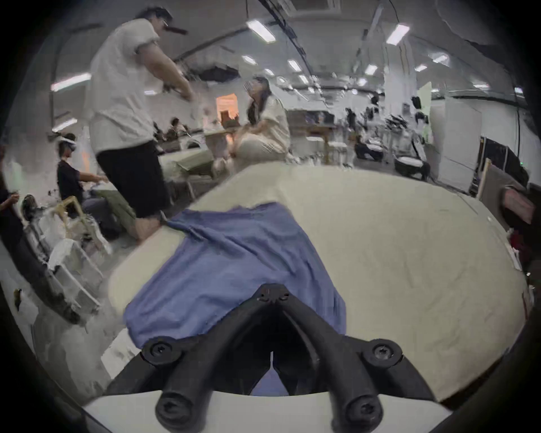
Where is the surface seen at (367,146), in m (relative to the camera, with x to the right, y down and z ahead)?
(2.086, -1.517, 2.851)

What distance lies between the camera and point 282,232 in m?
0.414

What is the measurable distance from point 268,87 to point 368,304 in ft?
4.735

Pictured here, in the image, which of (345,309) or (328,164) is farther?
(328,164)

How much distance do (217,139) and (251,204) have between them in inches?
74.03

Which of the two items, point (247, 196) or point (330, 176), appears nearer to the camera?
point (247, 196)

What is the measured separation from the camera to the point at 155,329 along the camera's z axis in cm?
20.6

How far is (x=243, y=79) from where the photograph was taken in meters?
4.896

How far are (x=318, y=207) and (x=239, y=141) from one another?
2.636 ft

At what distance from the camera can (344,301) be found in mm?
254

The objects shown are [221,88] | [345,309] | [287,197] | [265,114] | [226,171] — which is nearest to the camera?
[345,309]

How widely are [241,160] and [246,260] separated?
0.992 metres

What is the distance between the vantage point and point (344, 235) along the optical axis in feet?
1.385

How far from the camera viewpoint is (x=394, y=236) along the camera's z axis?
15.50 inches

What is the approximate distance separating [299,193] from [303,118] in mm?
1584

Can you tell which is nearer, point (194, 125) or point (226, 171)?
point (226, 171)

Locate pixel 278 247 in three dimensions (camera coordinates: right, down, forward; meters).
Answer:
(0.018, 0.071, 0.370)

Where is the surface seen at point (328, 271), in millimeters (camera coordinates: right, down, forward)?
(128, 120, 326)

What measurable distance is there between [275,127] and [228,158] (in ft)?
1.514

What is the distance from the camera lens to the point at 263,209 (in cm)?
52.8

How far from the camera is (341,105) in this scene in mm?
5643

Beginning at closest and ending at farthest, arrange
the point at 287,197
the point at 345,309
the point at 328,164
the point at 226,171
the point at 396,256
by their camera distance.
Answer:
the point at 345,309
the point at 396,256
the point at 287,197
the point at 226,171
the point at 328,164

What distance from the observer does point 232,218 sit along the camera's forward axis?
0.488 m
